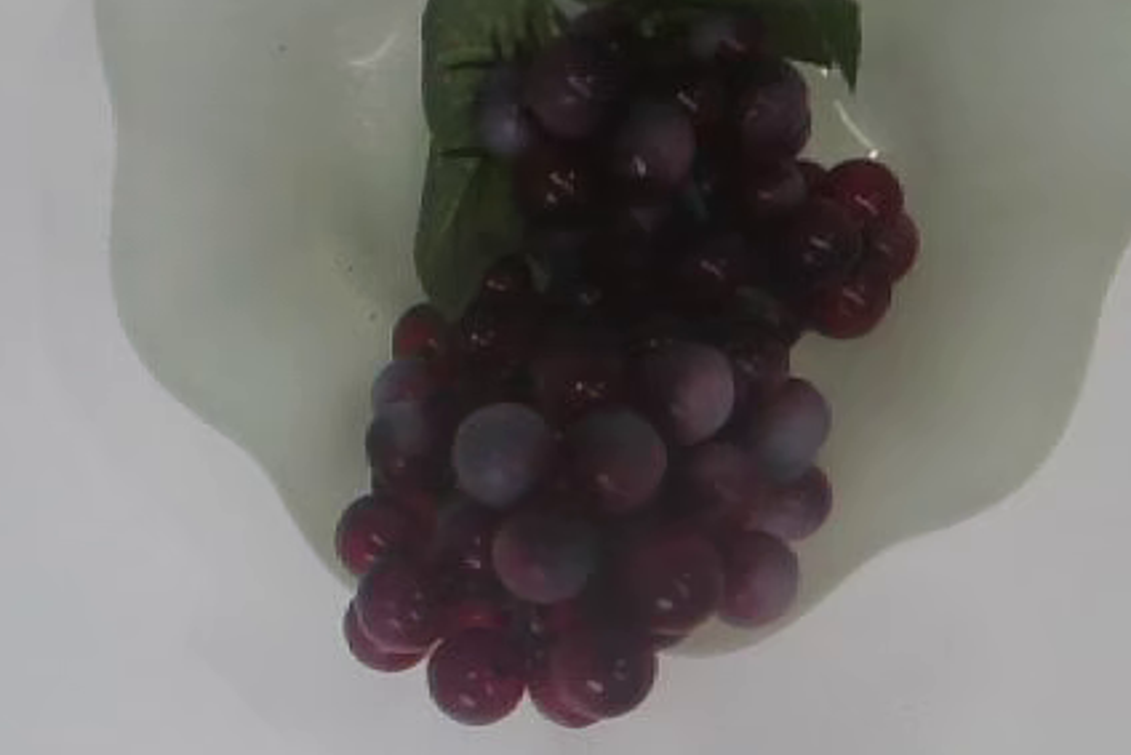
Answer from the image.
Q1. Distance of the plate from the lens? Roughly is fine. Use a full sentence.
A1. Along the camera's viewing axis, the plate is 29 centimeters out.

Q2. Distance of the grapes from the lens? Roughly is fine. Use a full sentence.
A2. Along the camera's viewing axis, the grapes are 23 centimeters out.

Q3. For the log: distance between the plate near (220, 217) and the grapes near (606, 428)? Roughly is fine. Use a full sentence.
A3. Measured point to point, the plate and the grapes are 11 centimeters apart.

